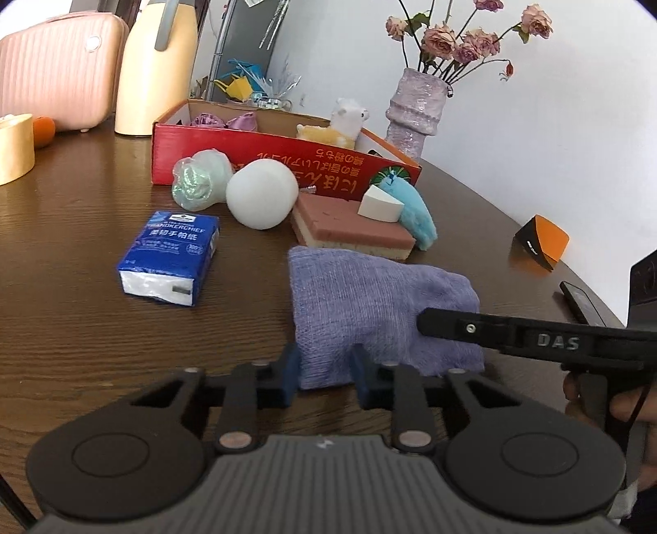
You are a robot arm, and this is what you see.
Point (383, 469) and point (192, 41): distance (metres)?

about 0.605 m

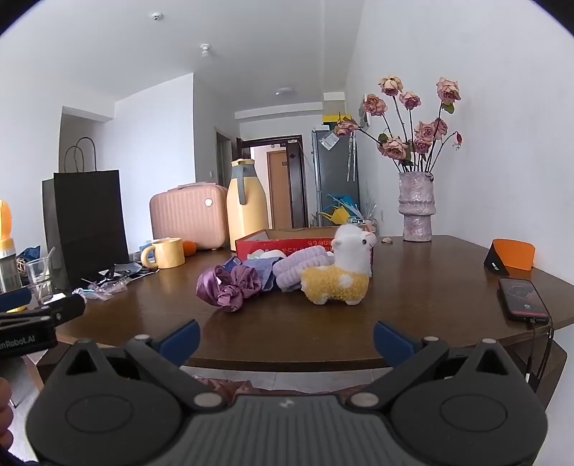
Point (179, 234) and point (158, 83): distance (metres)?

about 3.224 m

